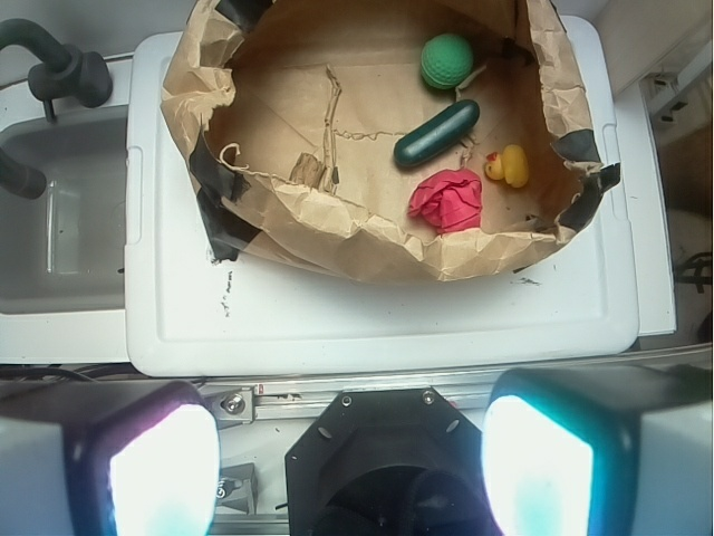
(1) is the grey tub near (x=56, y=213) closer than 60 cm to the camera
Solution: Yep
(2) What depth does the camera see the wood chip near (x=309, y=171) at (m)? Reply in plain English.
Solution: The wood chip near (x=309, y=171) appears at a camera distance of 0.282 m.
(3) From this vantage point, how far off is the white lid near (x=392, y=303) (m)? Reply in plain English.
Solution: The estimated depth of the white lid near (x=392, y=303) from the camera is 0.286 m.
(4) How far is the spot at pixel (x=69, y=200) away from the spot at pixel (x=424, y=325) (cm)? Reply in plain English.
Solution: The actual distance between the spot at pixel (x=69, y=200) and the spot at pixel (x=424, y=325) is close to 33.3 cm.
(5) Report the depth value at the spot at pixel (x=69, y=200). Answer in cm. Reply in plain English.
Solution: The depth of the spot at pixel (x=69, y=200) is 32.2 cm.
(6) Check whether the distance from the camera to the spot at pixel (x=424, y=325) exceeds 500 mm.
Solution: Nope
